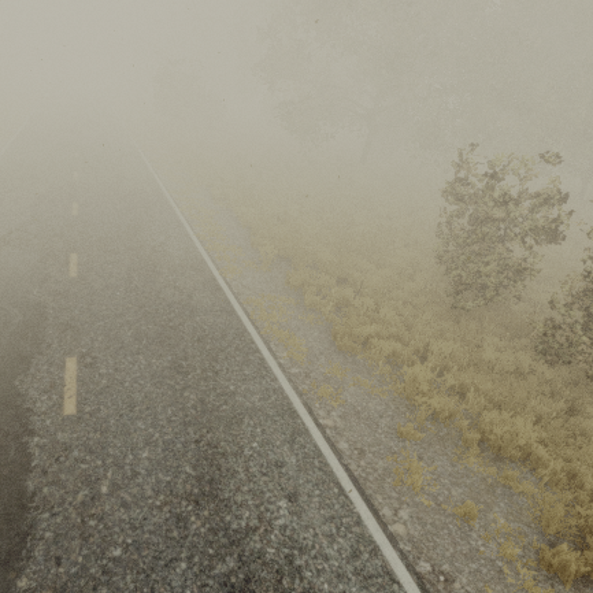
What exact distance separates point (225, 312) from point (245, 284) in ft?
6.86

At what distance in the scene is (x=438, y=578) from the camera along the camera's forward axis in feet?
17.6

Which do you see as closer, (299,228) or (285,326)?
(285,326)

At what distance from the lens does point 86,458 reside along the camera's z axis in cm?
565

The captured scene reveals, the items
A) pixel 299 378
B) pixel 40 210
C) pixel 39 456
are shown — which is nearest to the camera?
pixel 39 456

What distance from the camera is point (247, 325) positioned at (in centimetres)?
966

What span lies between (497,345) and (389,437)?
4562 mm

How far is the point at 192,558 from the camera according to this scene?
476cm

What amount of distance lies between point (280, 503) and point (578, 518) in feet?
13.5

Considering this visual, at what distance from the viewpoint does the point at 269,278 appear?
40.9 feet

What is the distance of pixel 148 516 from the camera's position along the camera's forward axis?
508cm

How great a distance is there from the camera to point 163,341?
8.42 meters

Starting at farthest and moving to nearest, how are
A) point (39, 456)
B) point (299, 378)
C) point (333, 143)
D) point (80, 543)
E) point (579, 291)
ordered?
point (333, 143) > point (579, 291) > point (299, 378) > point (39, 456) > point (80, 543)

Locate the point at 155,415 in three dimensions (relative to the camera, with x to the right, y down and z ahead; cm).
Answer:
(-220, 185, 659)

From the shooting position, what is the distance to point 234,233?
15.5m

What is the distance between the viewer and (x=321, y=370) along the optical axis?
348 inches

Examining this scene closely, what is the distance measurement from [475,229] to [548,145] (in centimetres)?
1650

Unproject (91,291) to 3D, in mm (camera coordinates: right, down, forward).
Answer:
(-4776, -126, 9726)

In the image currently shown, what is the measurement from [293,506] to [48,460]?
330cm

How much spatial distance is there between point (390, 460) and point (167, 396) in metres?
3.70

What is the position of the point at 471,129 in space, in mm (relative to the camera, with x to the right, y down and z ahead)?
(10179, -9841, 27144)

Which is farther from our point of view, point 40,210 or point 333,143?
point 333,143

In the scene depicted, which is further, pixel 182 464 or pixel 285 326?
pixel 285 326
